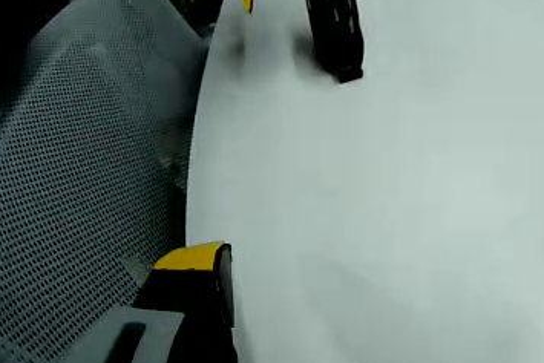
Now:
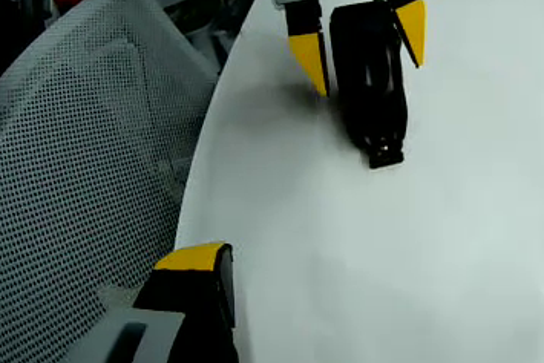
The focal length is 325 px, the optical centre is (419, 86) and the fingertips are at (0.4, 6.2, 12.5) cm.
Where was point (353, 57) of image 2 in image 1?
[324, 6]
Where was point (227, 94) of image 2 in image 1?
[213, 85]
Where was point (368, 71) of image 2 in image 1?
[336, 11]
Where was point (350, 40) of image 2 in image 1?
out of view
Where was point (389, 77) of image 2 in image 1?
[350, 19]
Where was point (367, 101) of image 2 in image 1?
[337, 41]
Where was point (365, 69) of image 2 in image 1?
[334, 11]
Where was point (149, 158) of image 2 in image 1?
[149, 147]
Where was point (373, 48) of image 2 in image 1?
out of view
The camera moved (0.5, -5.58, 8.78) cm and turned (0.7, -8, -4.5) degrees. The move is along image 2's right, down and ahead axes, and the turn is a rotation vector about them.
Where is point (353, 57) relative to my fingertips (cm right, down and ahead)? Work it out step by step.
Same point in image 1: (324, 6)
Lens distortion: too large to triangulate
Estimated depth ≈ 20.4 cm
Right of the camera = (x − centre x) × depth / focal length = (353 − 419) × 20.4 / 325 = -4.1 cm
Down from the camera = (y − centre y) × depth / focal length = (57 − 86) × 20.4 / 325 = -1.8 cm
Offset = (right, down, depth) − fingertips = (-4.1, -1.8, 20.4) − (0.4, 6.2, 12.5) = (-4.5, -8.0, 7.9) cm
Would closing now pinch that exact spot? no
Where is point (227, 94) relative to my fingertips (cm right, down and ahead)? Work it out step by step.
Same point in image 1: (213, 85)
Lens distortion: too large to triangulate
Estimated depth ≈ 26.8 cm
Right of the camera ≈ -18.1 cm
Down from the camera ≈ 0.7 cm
Offset = (right, down, depth) − fingertips = (-18.1, 0.7, 26.8) − (0.4, 6.2, 12.5) = (-18.5, -5.5, 14.3) cm
Would closing now pinch that exact spot? no
